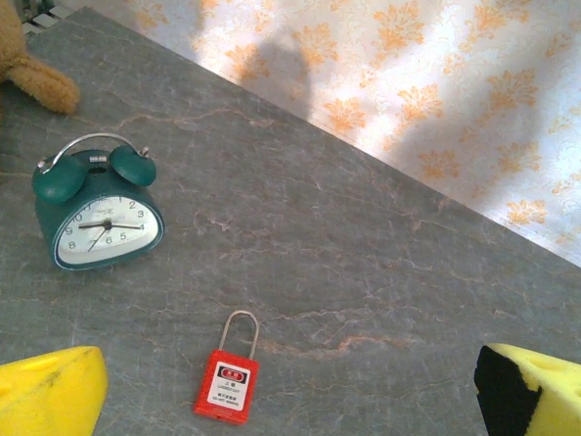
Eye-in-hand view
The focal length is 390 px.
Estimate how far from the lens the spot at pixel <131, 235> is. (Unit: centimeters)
About 31.1 centimeters.
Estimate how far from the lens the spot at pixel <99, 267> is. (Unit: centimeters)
About 31.9 centimeters.
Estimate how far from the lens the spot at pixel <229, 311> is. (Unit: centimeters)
About 34.1 centimeters.
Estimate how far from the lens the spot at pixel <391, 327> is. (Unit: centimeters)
About 39.3 centimeters.
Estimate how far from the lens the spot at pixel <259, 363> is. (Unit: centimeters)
About 32.4 centimeters.
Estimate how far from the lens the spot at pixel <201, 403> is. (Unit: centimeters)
About 27.4 centimeters.
